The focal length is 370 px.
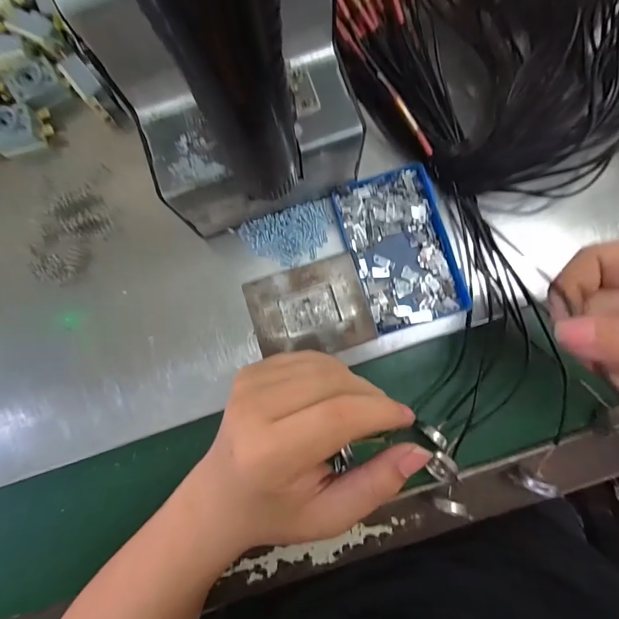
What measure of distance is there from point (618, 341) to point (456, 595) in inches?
8.48

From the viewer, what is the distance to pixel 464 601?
257 millimetres

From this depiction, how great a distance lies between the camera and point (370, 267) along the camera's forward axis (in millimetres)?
270

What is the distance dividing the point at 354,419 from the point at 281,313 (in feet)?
0.37

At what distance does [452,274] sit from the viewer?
10.39 inches

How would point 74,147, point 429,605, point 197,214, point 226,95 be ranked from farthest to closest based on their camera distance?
point 74,147, point 429,605, point 197,214, point 226,95

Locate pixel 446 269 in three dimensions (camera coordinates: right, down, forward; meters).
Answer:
(0.099, -0.029, 0.265)

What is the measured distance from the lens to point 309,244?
27.5 centimetres

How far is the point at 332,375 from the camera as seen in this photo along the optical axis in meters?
0.18

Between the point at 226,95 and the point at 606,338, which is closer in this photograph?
the point at 226,95

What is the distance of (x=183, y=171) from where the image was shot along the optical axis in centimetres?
20.4

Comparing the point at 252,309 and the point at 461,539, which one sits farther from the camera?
the point at 461,539

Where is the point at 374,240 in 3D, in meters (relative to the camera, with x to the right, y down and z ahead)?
(0.049, -0.051, 0.272)

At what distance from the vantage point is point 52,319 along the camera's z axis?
0.69m

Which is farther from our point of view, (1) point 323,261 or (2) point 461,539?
(2) point 461,539

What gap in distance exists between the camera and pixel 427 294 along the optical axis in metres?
0.27

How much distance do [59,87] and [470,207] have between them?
0.34 metres

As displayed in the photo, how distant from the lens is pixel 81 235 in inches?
11.07

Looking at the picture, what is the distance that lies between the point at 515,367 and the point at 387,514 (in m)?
0.14

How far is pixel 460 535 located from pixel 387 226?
24.5 centimetres

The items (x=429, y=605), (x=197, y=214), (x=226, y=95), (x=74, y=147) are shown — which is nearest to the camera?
(x=226, y=95)

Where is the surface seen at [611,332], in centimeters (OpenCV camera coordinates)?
(13.7, 1.0, 16.5)
